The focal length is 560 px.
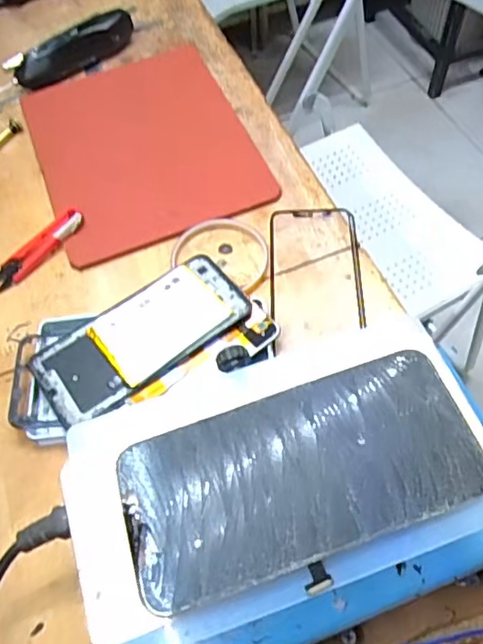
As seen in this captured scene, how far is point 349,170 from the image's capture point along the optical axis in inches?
36.13

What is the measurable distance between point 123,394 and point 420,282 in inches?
21.42

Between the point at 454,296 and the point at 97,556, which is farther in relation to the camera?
the point at 454,296

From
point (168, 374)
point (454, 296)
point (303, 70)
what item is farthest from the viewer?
point (303, 70)

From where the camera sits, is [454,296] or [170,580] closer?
[170,580]

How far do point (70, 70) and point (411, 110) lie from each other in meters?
1.154

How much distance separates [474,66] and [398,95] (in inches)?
9.66

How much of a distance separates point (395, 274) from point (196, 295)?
1.510ft

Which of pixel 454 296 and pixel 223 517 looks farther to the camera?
pixel 454 296

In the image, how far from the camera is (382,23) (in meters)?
1.653

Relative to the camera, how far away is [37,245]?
492 millimetres

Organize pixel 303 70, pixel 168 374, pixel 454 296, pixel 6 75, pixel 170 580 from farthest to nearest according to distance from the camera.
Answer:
pixel 303 70 > pixel 454 296 > pixel 6 75 > pixel 168 374 > pixel 170 580

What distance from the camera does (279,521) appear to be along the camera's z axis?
24.1 cm

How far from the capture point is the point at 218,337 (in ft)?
1.391

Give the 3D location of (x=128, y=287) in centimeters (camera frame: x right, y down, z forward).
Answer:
(-9.7, -3.0, 48.8)

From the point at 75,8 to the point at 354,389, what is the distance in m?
0.604

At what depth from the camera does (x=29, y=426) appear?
0.399m

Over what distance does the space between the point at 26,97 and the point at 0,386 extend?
32.4cm

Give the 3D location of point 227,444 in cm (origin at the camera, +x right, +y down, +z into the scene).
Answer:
(-0.6, 5.6, 26.2)

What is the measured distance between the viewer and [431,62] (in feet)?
5.114

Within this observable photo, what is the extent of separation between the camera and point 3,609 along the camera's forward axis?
35.6 cm

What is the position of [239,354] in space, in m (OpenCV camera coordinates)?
(-0.001, 0.017, 0.303)

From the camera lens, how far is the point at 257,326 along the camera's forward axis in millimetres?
430
